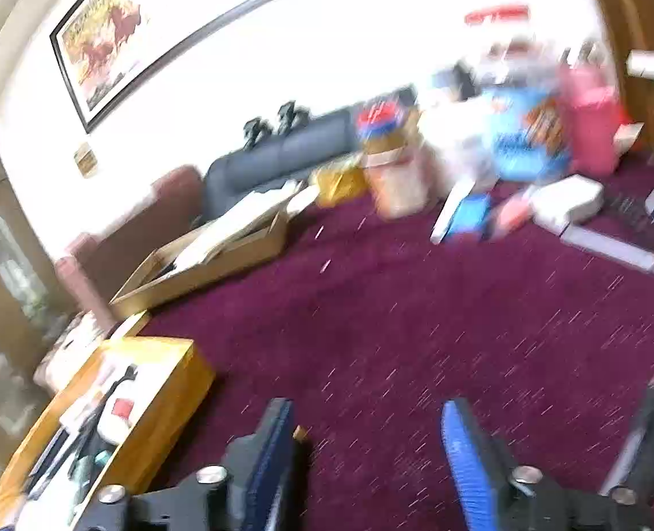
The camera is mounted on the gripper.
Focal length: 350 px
- Find the distance between pixel (x=192, y=383) and the camera. In m, please.
= 0.271
- depth of pixel (x=247, y=78)
In m, please.
= 1.619
- How do pixel (x=365, y=118) and pixel (x=229, y=183) compare, which is closer to the camera?
= pixel (x=365, y=118)
- In the actual world, pixel (x=365, y=118) is how far from pixel (x=229, y=183) in m?
= 1.395
- How far is pixel (x=564, y=415) from me, looking through this camera in m?
= 0.142
